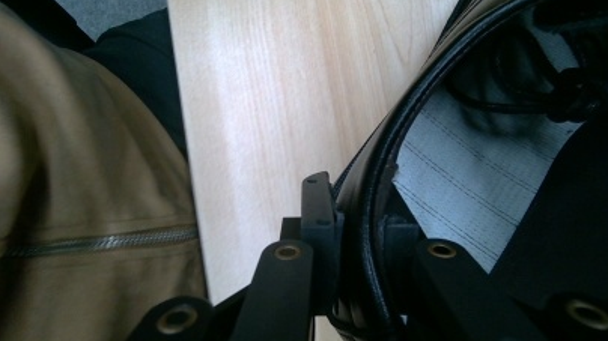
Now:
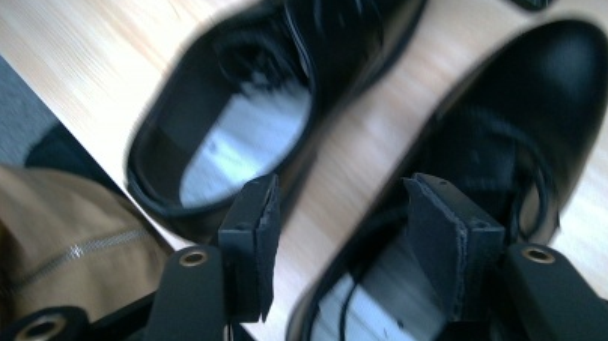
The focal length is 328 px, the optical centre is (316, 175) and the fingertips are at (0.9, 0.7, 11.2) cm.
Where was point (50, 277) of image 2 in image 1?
[68, 261]
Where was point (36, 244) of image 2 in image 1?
[68, 209]
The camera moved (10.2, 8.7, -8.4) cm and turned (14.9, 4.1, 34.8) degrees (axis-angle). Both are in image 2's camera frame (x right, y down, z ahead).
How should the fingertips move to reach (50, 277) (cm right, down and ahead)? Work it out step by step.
In image 1: (68, 261)
Lens distortion: small
With the camera's turn undone = (68, 261) rotated by (-14.9, -4.1, -34.8) degrees = (127, 540)
Shift in y = 540 - 277 = 263 px
Pixels from centre = 540 - 175 = 365 px
Depth = (focal length * move down - pixels from centre * move ahead) / shift = (328 * 8.7 - 365 * (-8.4)) / 263 = (2853.6 - (-3066)) / 263 = 5919.6 / 263 = 22.5 cm
Right of the camera ~ -18.5 cm
Down from the camera ~ 7.1 cm
From the fingertips = (right, down, depth) - fingertips = (-18.5, 7.1, 22.5) - (0.9, 0.7, 11.2) = (-19.4, 6.4, 11.3) cm
Is that point where the fingertips would close? no
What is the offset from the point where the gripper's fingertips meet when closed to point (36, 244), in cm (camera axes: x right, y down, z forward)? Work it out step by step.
In image 1: (68, 209)
Lens distortion: small
With the camera's turn undone = (68, 209) rotated by (-14.9, -4.1, -34.8) degrees = (99, 475)
Shift in y = 475 - 244 = 231 px
Pixels from centre = 475 - 175 = 300 px
Depth = (focal length * move down - pixels from centre * move ahead) / shift = (328 * 8.7 - 300 * (-8.4)) / 231 = (2853.6 - (-2520)) / 231 = 5373.6 / 231 = 23.3 cm
Right of the camera ~ -20.1 cm
Down from the camera ~ 4.9 cm
From the fingertips = (right, down, depth) - fingertips = (-20.1, 4.9, 23.3) - (0.9, 0.7, 11.2) = (-21.0, 4.2, 12.1) cm
Is that point where the fingertips would close? no
